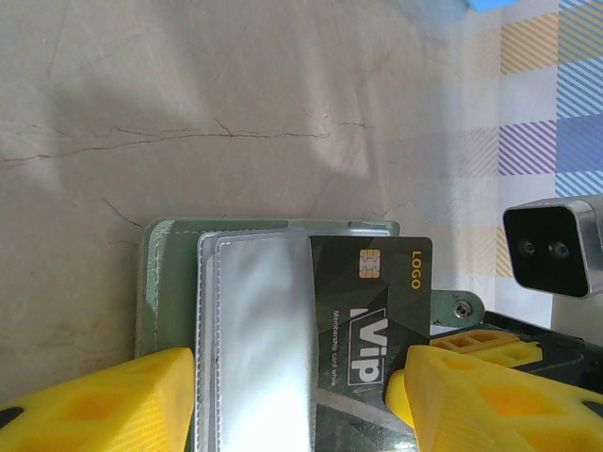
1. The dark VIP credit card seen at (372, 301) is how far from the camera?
14.2 centimetres
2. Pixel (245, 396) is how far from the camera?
10.9 centimetres
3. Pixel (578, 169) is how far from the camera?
58.6 centimetres
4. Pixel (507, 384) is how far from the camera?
7.0 centimetres
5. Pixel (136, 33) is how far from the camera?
9.0 centimetres
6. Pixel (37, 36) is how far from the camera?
7.3 centimetres
